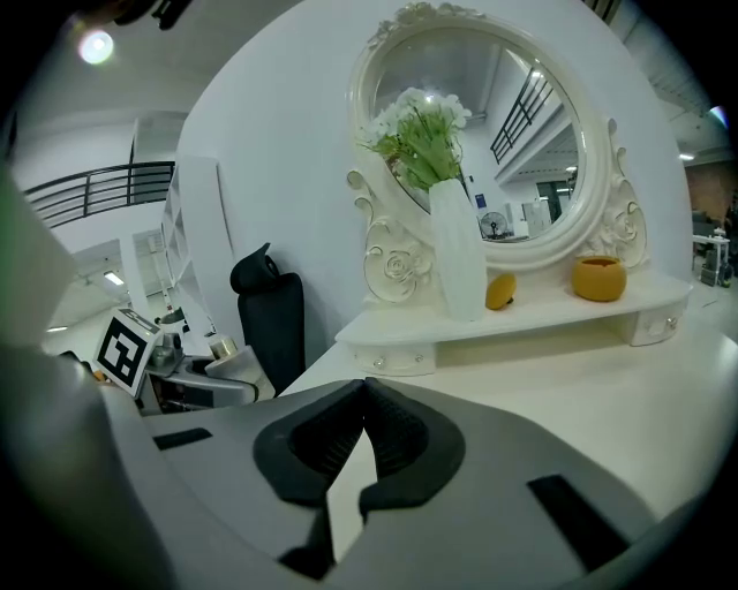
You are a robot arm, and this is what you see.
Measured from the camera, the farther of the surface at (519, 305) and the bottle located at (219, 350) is the surface at (519, 305).
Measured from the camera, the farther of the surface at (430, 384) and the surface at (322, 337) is the surface at (322, 337).
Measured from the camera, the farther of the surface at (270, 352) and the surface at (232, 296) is the surface at (232, 296).
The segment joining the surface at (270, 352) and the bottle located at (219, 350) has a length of 54.3 centimetres.
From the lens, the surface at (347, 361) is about 40.4 centimetres away.
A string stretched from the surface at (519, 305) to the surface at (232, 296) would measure 117.3 centimetres.
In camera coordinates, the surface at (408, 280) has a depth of 35.7 centimetres.
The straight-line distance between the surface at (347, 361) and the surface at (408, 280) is 23.9 centimetres.
